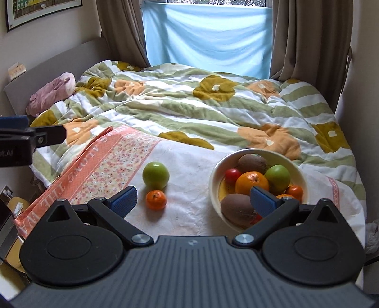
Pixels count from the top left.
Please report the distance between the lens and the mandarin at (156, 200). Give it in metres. 0.295 metres
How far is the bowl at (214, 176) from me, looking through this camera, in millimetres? 324 millimetres
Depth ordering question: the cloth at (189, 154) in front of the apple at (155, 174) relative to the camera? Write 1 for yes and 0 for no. 0
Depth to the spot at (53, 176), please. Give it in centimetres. 65.6 centimetres
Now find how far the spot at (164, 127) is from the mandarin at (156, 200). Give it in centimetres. 56.0 centimetres
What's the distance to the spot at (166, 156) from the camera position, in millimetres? 414 millimetres
